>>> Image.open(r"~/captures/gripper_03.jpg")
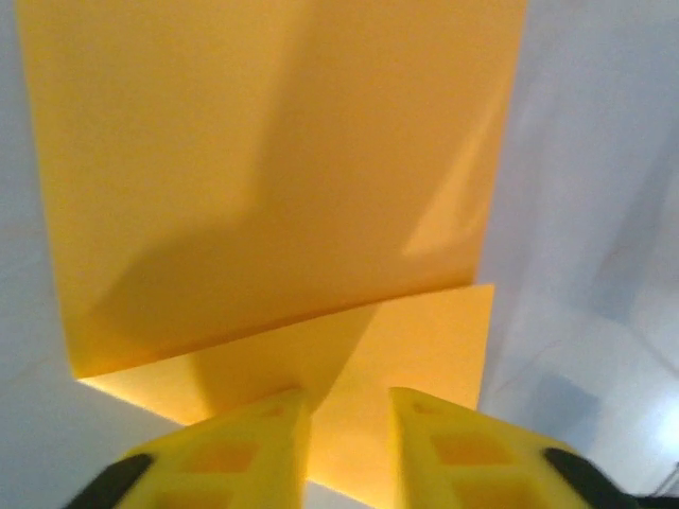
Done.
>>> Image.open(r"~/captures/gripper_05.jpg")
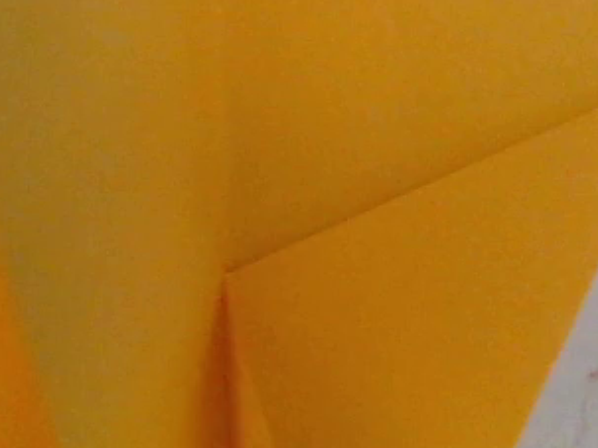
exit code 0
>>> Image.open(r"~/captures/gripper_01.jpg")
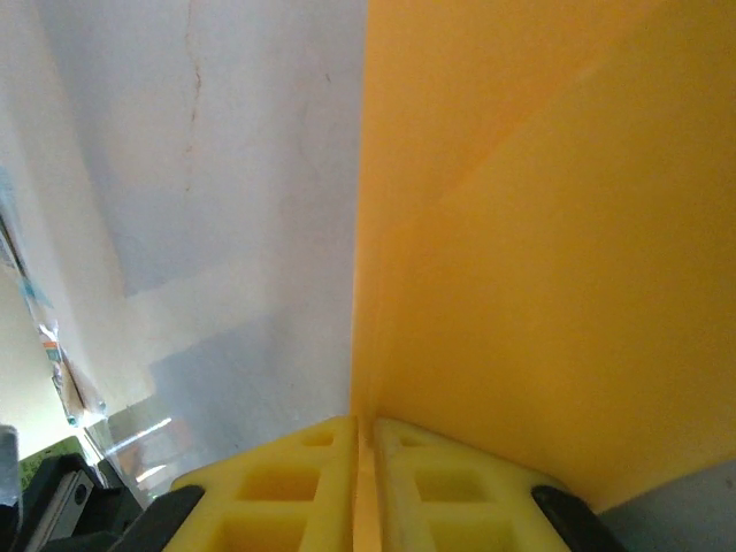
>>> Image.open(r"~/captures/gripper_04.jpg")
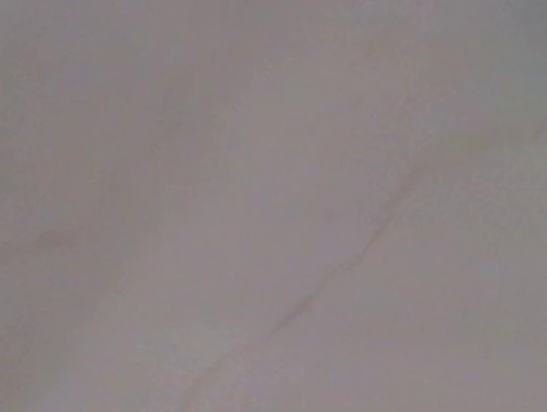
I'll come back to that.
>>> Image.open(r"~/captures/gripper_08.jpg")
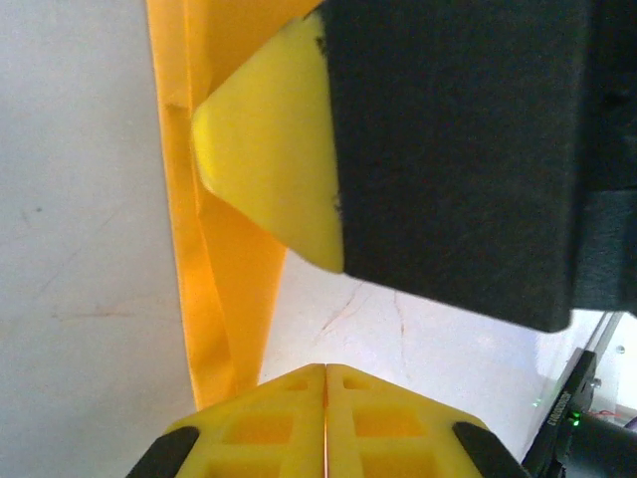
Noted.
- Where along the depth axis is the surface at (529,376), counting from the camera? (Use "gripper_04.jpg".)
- 271 millimetres.
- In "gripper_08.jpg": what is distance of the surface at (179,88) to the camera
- 79 millimetres.
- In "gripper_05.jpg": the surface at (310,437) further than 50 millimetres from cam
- Yep.
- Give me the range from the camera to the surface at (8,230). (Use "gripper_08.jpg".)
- 64 millimetres.
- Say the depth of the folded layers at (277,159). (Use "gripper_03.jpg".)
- 76 millimetres.
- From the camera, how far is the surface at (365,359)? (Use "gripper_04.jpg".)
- 299 millimetres.
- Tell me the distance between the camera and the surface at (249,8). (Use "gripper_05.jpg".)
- 96 millimetres.
